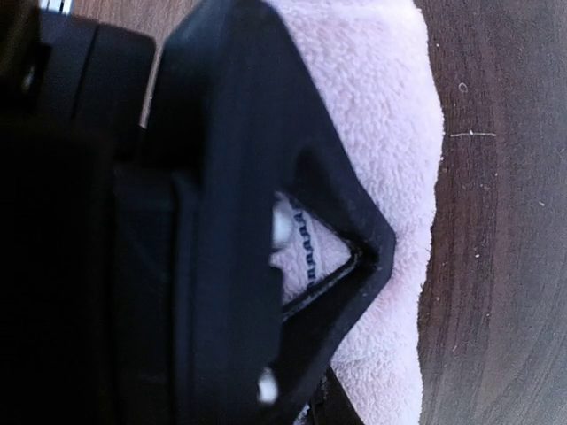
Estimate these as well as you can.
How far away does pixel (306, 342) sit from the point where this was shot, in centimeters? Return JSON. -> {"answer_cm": 6.3}
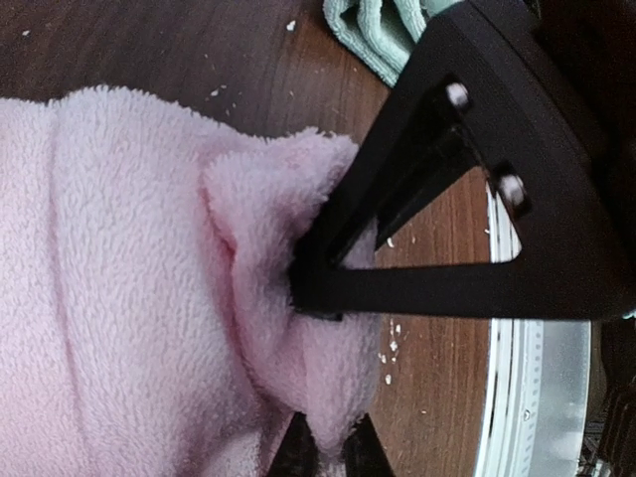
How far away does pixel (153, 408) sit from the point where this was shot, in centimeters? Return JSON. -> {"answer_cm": 6.5}
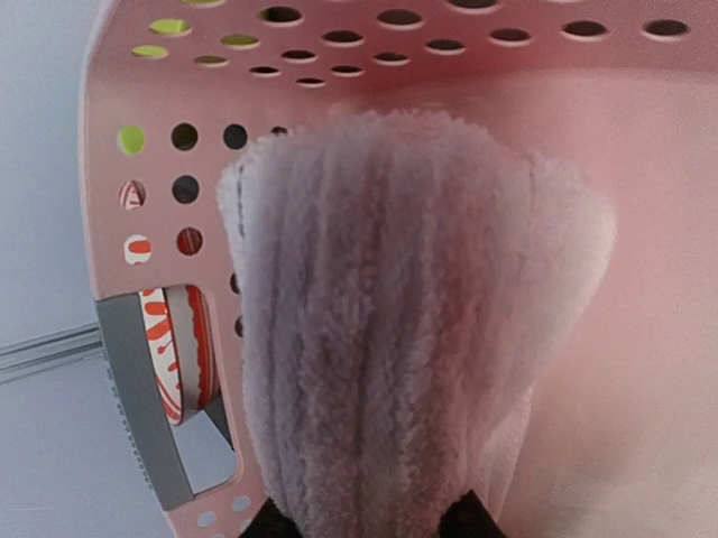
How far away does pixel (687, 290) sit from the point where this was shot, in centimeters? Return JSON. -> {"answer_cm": 6.2}
